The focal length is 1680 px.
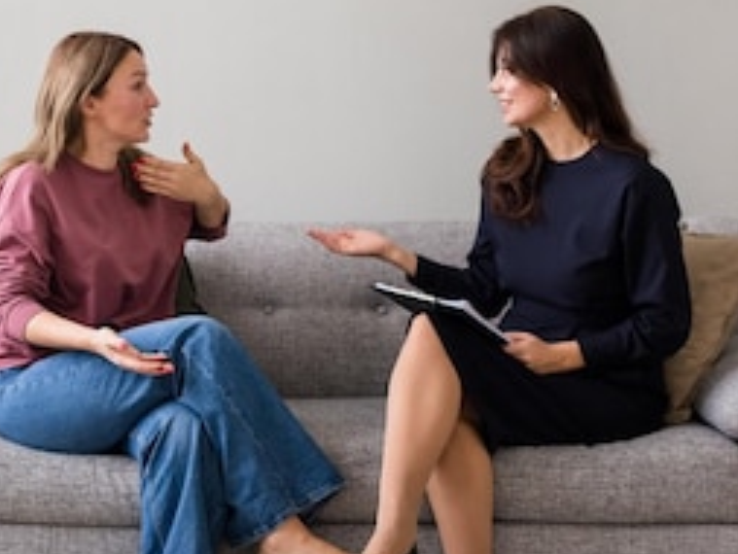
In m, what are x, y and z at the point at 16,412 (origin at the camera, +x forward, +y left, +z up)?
(2.99, 0.64, -0.25)

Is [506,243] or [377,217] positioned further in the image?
[377,217]

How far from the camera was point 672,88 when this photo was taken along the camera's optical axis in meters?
3.87

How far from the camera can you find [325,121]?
387 cm

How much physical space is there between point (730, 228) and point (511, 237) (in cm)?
57

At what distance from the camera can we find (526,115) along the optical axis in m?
3.19

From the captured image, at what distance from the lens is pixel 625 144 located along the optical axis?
318 cm

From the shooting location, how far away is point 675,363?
3227mm

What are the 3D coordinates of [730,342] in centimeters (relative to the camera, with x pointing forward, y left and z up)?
(343, -72, -13)

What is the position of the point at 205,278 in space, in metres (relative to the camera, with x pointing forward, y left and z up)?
(3.54, 0.35, 0.00)

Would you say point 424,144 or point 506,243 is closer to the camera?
point 506,243

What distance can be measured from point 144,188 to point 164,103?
2.34 ft

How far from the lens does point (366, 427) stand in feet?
10.2

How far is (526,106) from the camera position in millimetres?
3175

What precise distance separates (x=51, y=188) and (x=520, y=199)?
2.93 feet

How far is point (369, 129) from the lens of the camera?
387 centimetres

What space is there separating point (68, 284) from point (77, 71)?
402mm

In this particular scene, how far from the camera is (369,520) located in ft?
9.82

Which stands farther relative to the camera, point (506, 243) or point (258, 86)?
point (258, 86)

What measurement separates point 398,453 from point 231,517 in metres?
0.32

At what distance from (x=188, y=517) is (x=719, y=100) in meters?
1.72
